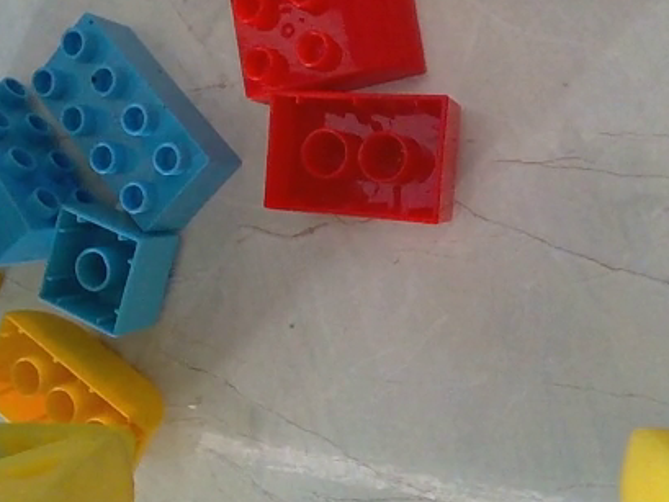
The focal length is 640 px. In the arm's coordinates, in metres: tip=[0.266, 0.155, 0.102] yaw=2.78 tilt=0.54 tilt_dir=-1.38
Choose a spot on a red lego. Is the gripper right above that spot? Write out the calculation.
Red lego: at (332, 23)
Where the gripper would land: (471, 346)
Offset right in the image: about -0.032 m
Offset up in the image: about 0.087 m
Image right, in the arm's axes = (cos(yaw), sin(yaw)) = (cos(2.78), sin(2.78)) = (-0.935, 0.354)
Image up, in the arm's axes = (-sin(yaw), cos(yaw)) = (-0.354, -0.935)
Move = offset right * image right + offset up * image up = -0.032 * (-0.935, 0.354) + 0.087 * (-0.354, -0.935) = (-0.001, -0.093) m
Goal = tip + move = (0.266, 0.155) + (-0.001, -0.093) = (0.265, 0.062) m
Distance to move = sqrt((-0.001)^2 + (-0.093)^2) = 0.093 m
Lined up (within 0.02 m)? 0.093 >= 0.02, so no
